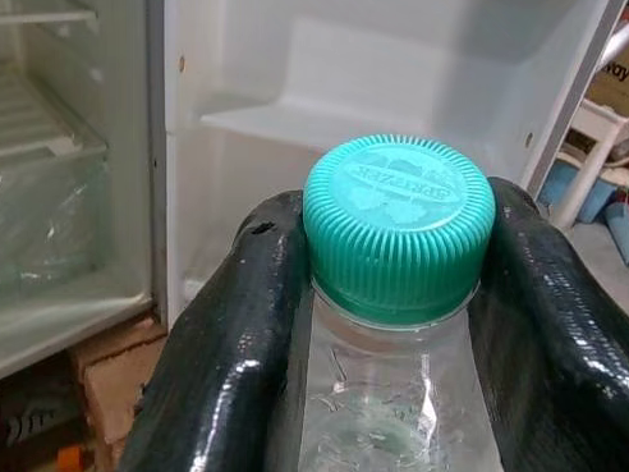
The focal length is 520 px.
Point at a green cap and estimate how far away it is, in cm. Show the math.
Pixel: (398, 207)
Edge pixels: (306, 230), (491, 230)
Span in the image = 491 - 306 = 185 px
Actual span ≈ 2.9 cm
Distance = focal length × actual span / span in the image = 520 × 2.9 / 185 = 8.2 cm
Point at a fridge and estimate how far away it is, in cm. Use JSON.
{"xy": [168, 83], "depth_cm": 47.4}
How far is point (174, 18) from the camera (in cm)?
44.4
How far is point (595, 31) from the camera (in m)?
0.405
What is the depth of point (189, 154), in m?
0.532
